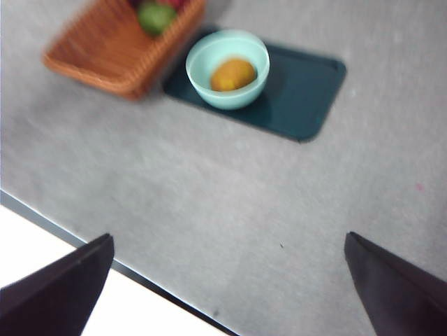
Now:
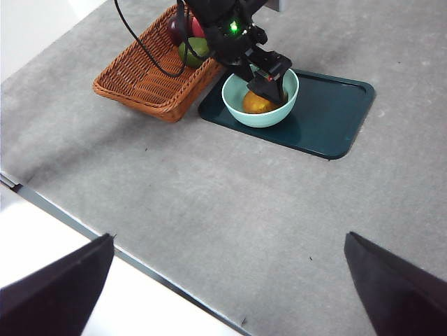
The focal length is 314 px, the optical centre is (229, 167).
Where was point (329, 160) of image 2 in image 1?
[300, 143]
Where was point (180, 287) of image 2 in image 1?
[149, 279]
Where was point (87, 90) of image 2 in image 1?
[36, 61]
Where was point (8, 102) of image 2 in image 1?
out of view
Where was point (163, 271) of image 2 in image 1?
[132, 264]
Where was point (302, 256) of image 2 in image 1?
[273, 244]
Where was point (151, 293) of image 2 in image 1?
[120, 288]
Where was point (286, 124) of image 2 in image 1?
[257, 105]
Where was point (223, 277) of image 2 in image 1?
[195, 268]
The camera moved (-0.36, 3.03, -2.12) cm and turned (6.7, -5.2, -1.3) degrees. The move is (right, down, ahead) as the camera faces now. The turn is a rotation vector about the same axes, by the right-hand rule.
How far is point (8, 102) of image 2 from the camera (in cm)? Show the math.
Same point in image 1: out of view, so can't triangulate
Depth ~ 70.1 cm
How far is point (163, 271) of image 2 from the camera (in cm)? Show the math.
Same point in image 1: (132, 264)
Lens distortion: small
Corrected for the turn = (132, 264) rotated by (-6.7, 5.2, 1.3) degrees = (156, 301)
Parallax in y = 301 - 271 = 30 px
Pixels from centre = 301 - 167 = 134 px
Depth = (focal length * move down - pixels from centre * move ahead) / parallax = (314 * 3.03 - 134 * (-2.12)) / 30 = (951.42 - (-284.08)) / 30 = 1235.5 / 30 = 41.2 cm
